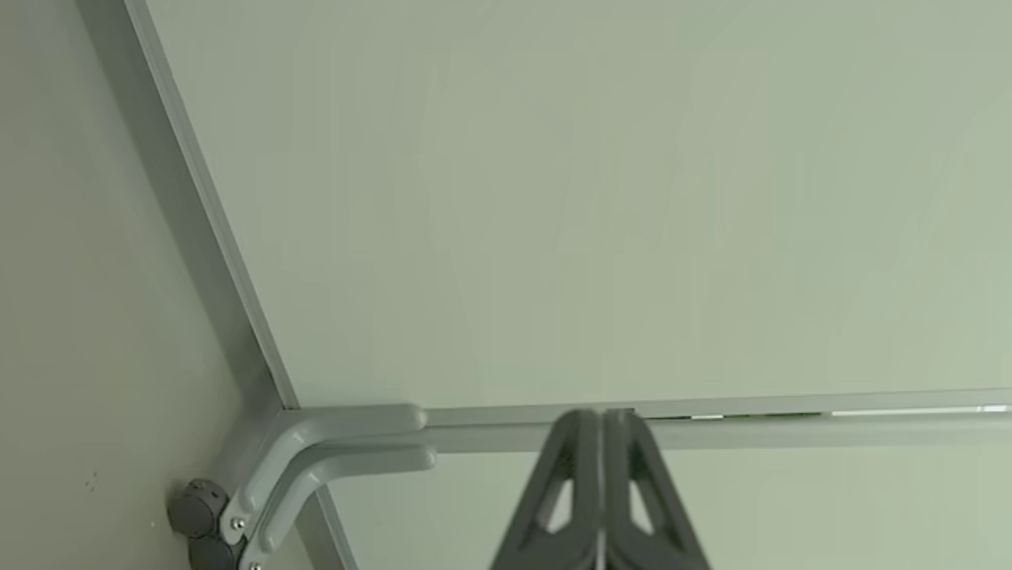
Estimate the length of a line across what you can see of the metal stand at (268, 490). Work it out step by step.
True size: about 28.5 cm
Edges: (188, 540), (406, 405)
Size in the image = sqrt((406 - 188)^2 + (540 - 405)^2) = 256 px
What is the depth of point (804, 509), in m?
1.03
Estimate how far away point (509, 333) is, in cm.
88.4
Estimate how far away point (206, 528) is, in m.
0.82
